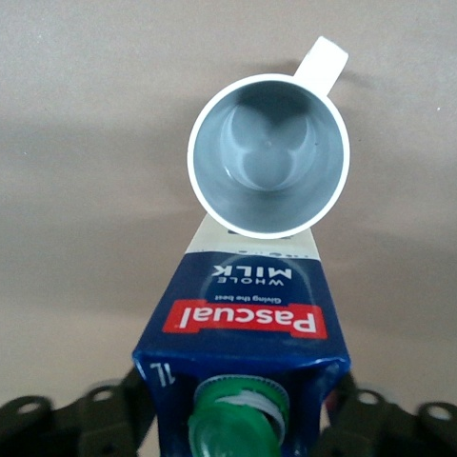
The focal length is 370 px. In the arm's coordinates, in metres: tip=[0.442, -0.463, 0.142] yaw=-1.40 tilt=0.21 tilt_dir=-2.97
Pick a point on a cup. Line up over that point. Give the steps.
Cup: pixel (268, 149)
Where the gripper would land: (255, 256)
Offset right in the image: about 0.013 m
Offset up in the image: about 0.085 m
Image right, in the arm's axes = (cos(yaw), sin(yaw)) = (cos(-1.40), sin(-1.40)) = (0.170, -0.985)
Image up, in the arm's axes = (-sin(yaw), cos(yaw)) = (0.985, 0.170)
Move = offset right * image right + offset up * image up = 0.013 * (0.170, -0.985) + 0.085 * (0.985, 0.170) = (0.086, 0.002) m
Goal = tip + move = (0.442, -0.463) + (0.086, 0.002) = (0.528, -0.461) m
Length of the move = sqrt(0.086^2 + 0.002^2) = 0.086 m
Lined up before the move (within 0.02 m)? 0.086 >= 0.02, so no
